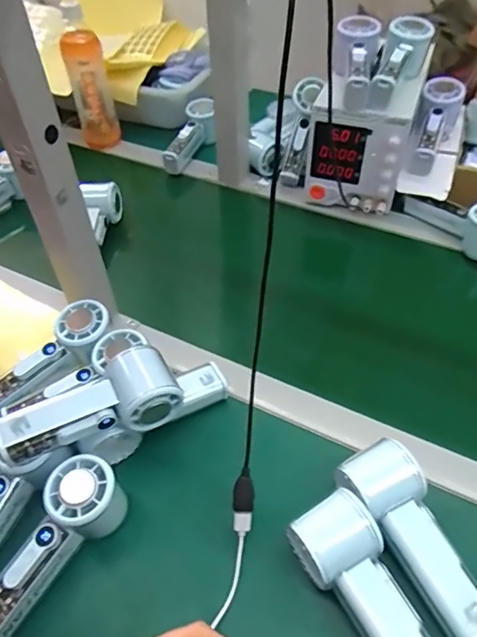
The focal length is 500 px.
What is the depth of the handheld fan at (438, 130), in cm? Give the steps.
Edge pixels: (450, 77), (414, 174)
Physical size: about 14.6 cm
Size in pixels = sqrt((450 - 414)^2 + (174 - 77)^2) = 103 px
Distance from the camera = focal length * physical size / size in pixels = 500 * 14.6 / 103 = 70.9 cm
